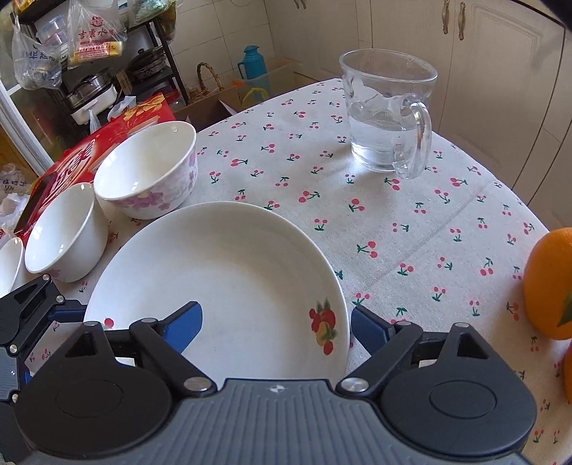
<question>Does the spot at pixel (289, 256) or the spot at pixel (188, 46) sit farther from the camera?</question>
<answer>The spot at pixel (188, 46)</answer>
<question>The spot at pixel (331, 252) — depth?</question>
<answer>19.1 cm</answer>
<question>Looking at this photo, is the spot at pixel (311, 150) or the spot at pixel (249, 241) farther from where the picture was taken?</question>
<answer>The spot at pixel (311, 150)</answer>
<question>For the log: distance between the spot at pixel (113, 221) and the spot at pixel (289, 256)?</question>
<answer>20.7 cm</answer>
<question>In this picture, how far from the camera is the spot at pixel (363, 169)?</question>
<answer>23.3 cm</answer>
<question>Range to the spot at pixel (113, 221)?</question>
<answer>25.1 cm</answer>
